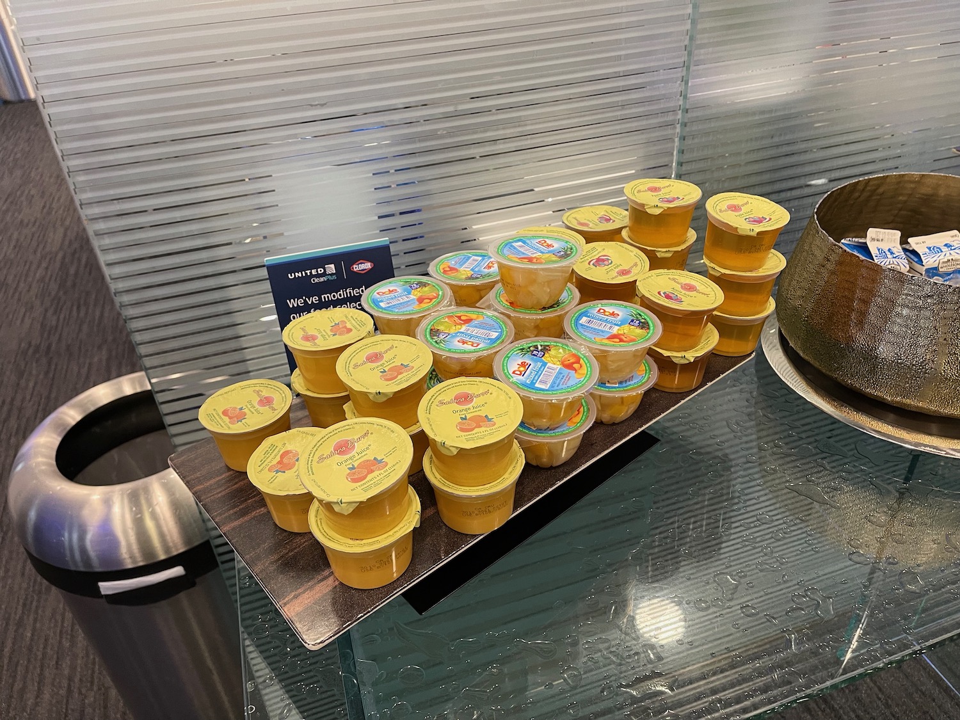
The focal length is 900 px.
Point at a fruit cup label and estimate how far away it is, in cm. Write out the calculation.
Location: (612, 324)
Endpoints: (570, 320), (656, 326)
Size in pixels = √((656 − 570)² + (326 − 320)²) = 86 px
Actual size ≈ 8.7 cm
Depth = focal length × actual size / size in pixels = 900 × 8.7 / 86 = 91.0 cm
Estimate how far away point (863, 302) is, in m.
0.86
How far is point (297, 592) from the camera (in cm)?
75.4
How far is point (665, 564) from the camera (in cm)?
90.0
